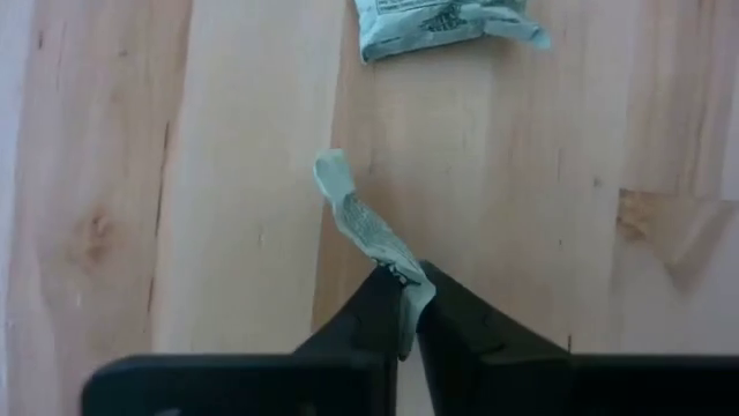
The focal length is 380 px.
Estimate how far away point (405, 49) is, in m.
0.11
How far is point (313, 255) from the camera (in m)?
0.11
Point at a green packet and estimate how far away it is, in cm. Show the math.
Position in the image: (404, 24)
Edges: (360, 31), (526, 18)
Span in the image = √((526 − 360)² + (31 − 18)²) = 167 px
Real span ≈ 4.6 cm
Distance = focal length × real span / span in the image = 380 × 4.6 / 167 = 10.5 cm
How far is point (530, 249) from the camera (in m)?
0.11
